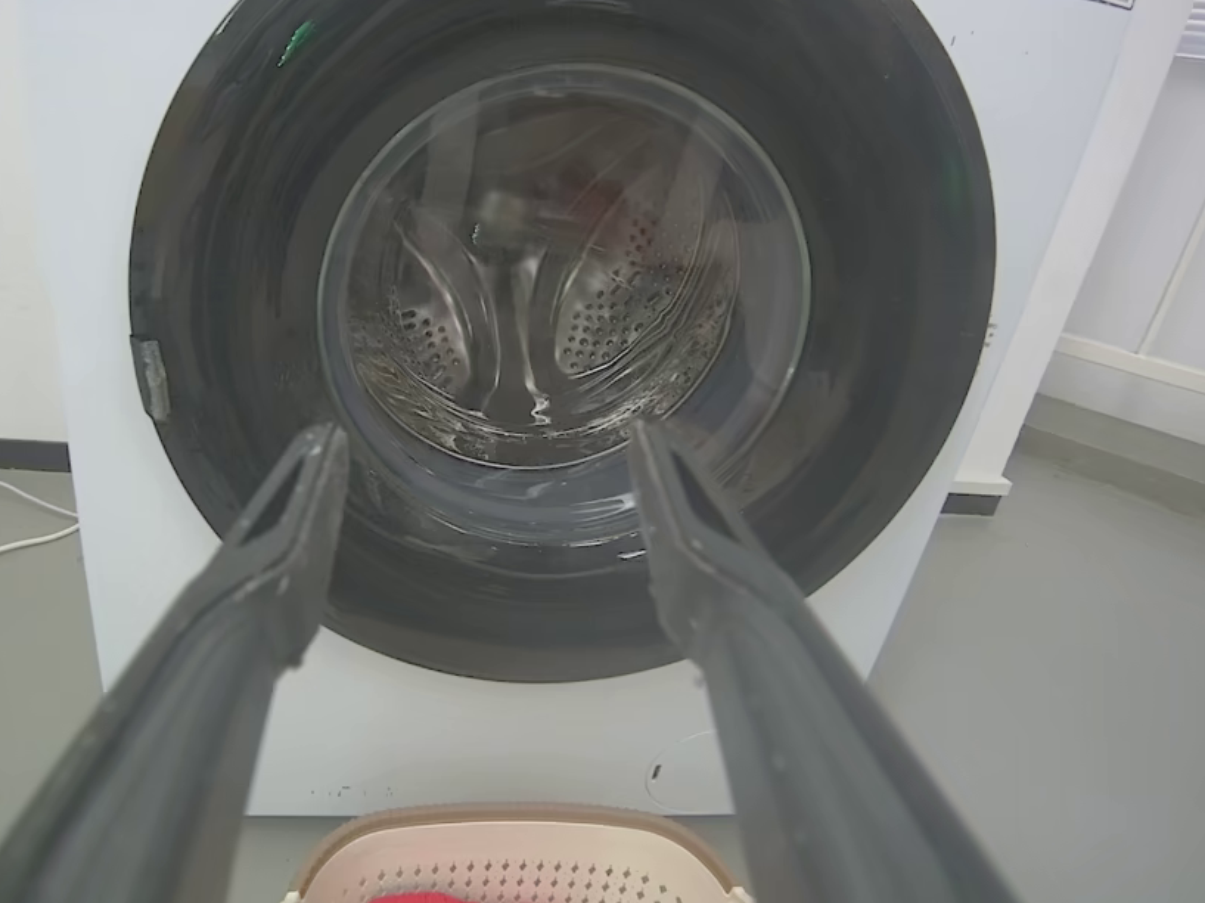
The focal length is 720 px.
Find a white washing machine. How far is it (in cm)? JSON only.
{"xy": [531, 164], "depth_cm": 43.1}
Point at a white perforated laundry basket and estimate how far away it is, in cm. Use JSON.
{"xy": [603, 865], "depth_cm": 52.5}
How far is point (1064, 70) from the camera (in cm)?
40.4
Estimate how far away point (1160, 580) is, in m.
1.157
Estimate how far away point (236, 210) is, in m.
0.377
